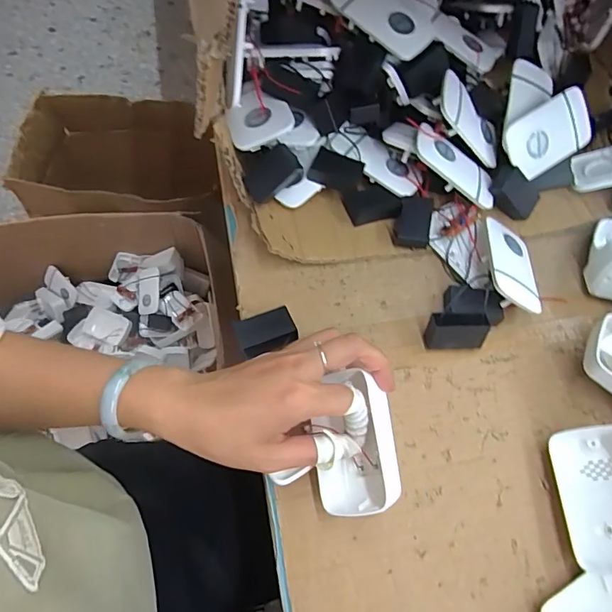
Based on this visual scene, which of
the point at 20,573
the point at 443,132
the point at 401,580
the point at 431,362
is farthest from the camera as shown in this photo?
the point at 443,132

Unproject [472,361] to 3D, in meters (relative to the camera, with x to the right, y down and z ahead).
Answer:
(0.146, 0.049, 0.395)

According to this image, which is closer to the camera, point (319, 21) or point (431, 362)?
point (431, 362)

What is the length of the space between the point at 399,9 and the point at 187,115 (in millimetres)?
805

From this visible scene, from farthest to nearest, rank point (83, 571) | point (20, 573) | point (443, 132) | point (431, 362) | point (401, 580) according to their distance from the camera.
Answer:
point (443, 132) → point (431, 362) → point (401, 580) → point (83, 571) → point (20, 573)

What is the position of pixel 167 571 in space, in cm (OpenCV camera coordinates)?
(-13.8, 26.3, 44.6)

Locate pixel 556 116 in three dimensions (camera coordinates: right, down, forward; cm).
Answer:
(24.4, -18.5, 43.7)

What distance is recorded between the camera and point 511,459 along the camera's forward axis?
0.360 meters

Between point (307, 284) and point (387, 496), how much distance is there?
0.199 m

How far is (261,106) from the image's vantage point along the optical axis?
41.0cm

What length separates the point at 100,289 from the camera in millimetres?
1030

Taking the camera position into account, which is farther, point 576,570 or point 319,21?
point 319,21

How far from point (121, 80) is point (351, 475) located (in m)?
1.735

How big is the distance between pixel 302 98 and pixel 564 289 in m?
0.309

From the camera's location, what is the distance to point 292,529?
32.6cm

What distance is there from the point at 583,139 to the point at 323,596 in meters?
0.478

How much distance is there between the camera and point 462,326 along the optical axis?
375mm

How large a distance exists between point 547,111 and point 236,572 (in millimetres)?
546

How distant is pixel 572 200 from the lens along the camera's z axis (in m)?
0.461

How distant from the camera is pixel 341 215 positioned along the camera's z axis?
1.473ft

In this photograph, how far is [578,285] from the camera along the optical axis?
43.4cm

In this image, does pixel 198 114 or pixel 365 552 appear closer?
pixel 198 114

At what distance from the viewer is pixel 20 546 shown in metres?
0.213
